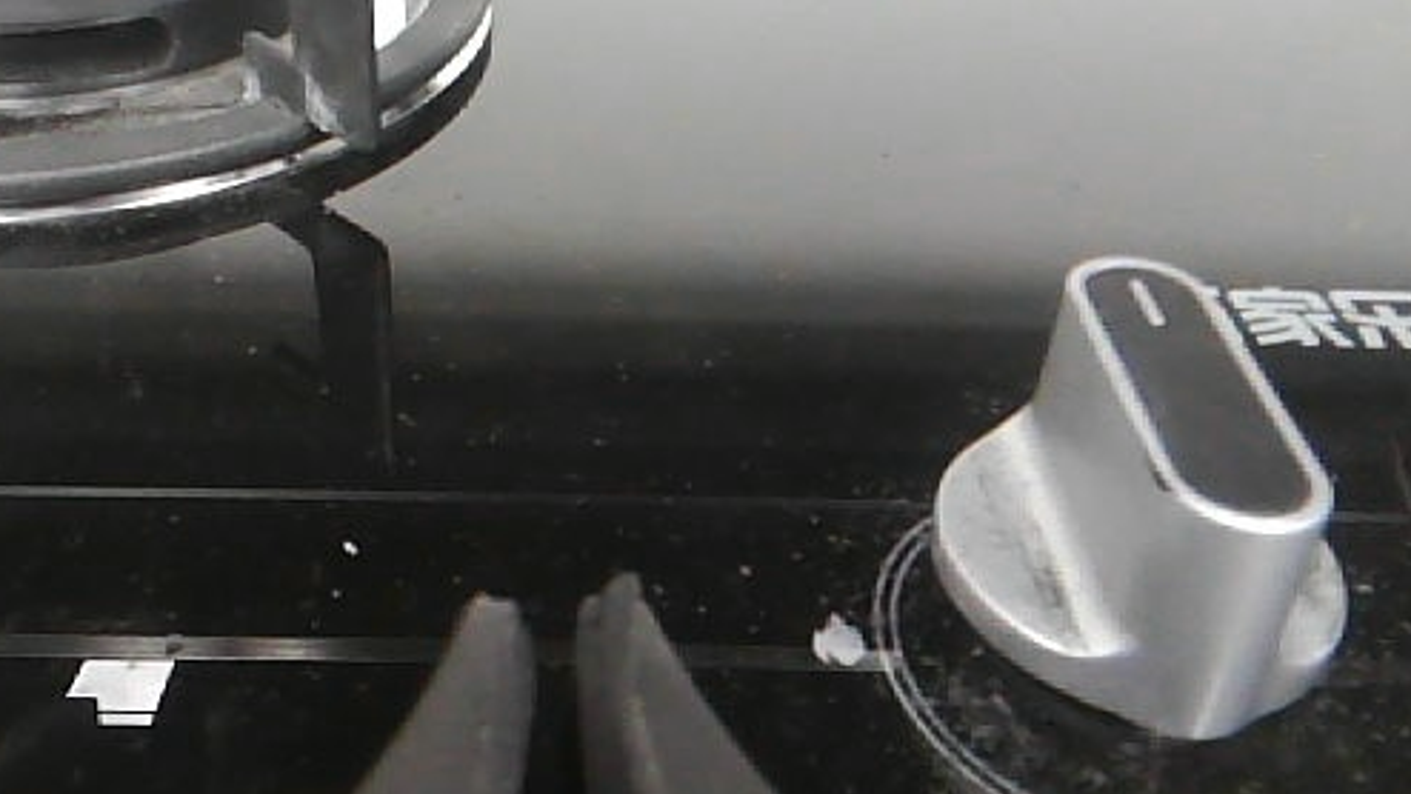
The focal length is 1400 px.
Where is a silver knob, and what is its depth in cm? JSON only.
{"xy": [1143, 504], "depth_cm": 14.1}
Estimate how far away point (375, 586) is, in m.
0.18
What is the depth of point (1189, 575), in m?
0.14
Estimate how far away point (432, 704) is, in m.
0.09
